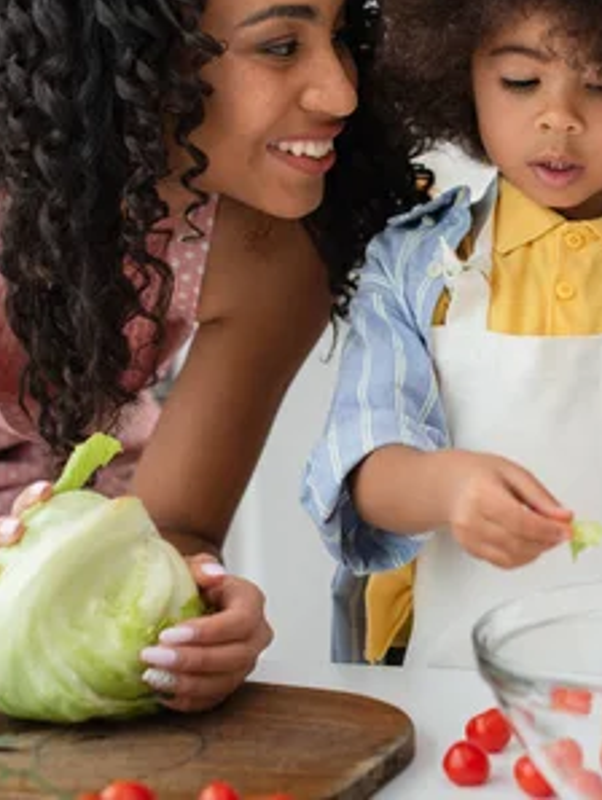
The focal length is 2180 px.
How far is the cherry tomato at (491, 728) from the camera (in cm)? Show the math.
Endpoints: (464, 731), (513, 731)
Physical size ≈ 2.6 cm
Size in pixels = 513 − 464 = 49 px
Depth = focal length × physical size / size in pixels = 2180 × 2.6 / 49 = 115.7 cm
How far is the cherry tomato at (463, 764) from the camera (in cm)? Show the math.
Endpoints: (441, 764), (491, 764)
Physical size ≈ 2.6 cm
Size in pixels = 491 − 441 = 50 px
Depth = focal length × physical size / size in pixels = 2180 × 2.6 / 50 = 113.4 cm
